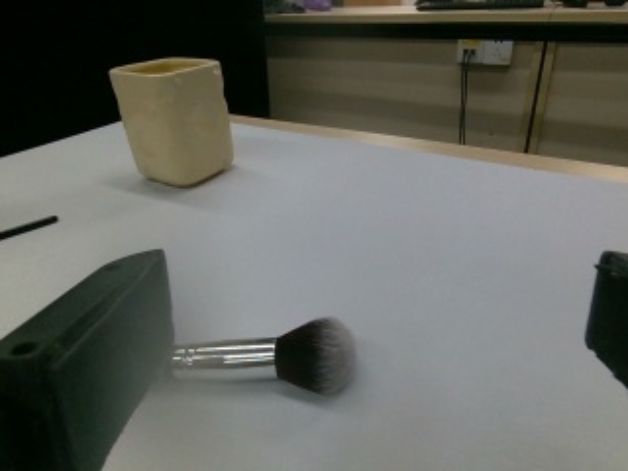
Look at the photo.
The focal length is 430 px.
Edge to edge, the beige square cup spans 0.095 metres.
The beige square cup has a depth from the camera of 0.371 metres.
Relative to the camera, the makeup brush sits at a depth of 0.196 metres.
